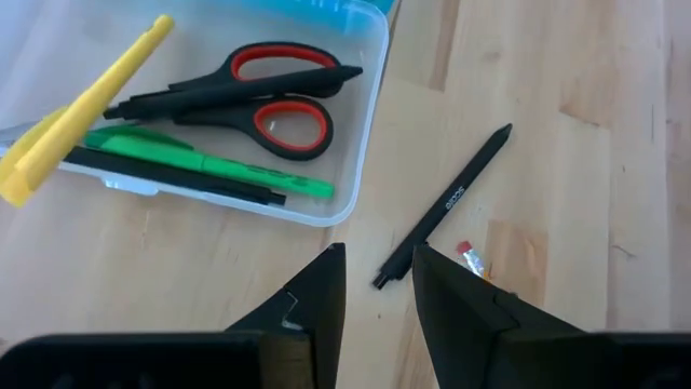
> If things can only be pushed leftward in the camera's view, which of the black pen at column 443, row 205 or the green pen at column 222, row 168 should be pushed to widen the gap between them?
the green pen
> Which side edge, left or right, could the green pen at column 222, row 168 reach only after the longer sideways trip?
right
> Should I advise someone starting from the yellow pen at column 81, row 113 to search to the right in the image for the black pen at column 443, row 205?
yes
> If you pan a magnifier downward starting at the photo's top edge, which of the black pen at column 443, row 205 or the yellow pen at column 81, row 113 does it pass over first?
the yellow pen
